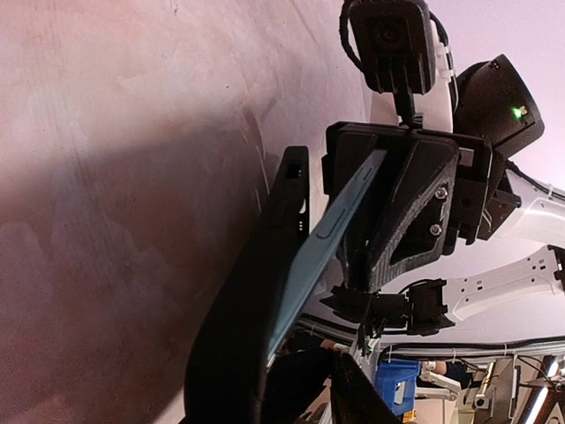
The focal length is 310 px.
Query: what's the real distance point 114,74 to the light blue phone at 328,235
(Unit: mm) Leave out the unit.
Result: 81
Query: How far into the scene is the light blue phone at 328,235, counting from the camera? (Unit: mm) Leave out the unit.
Result: 95
Query: whether point 538,140 is farther from the viewer than point 122,326
Result: Yes
